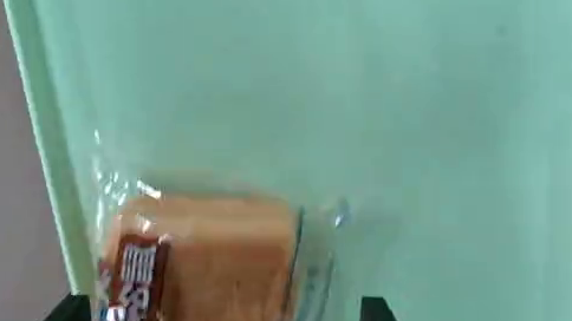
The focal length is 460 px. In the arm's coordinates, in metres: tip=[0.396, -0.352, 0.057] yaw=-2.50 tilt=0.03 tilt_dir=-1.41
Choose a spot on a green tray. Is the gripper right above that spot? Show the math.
Green tray: pixel (396, 39)
Where the gripper would land: (230, 290)
Gap right in the picture ≈ 0.073 m
Gap up in the picture ≈ 0.096 m
Picture right, in the arm's axes = (cos(yaw), sin(yaw)) = (cos(-2.50), sin(-2.50)) = (-0.801, -0.598)
Picture up, in the arm's axes = (-sin(yaw), cos(yaw)) = (0.598, -0.801)
Move = gap right · picture right + gap up · picture up = 0.073 · (-0.801, -0.598) + 0.096 · (0.598, -0.801) = (-0.001, -0.121) m
New position = tip + move = (0.396, -0.352) + (-0.001, -0.121) = (0.395, -0.473) m
Length of the move = √((-0.001)² + (-0.121)²) = 0.121 m
Lined up (within 0.02 m)? 0.121 ≥ 0.02, so no
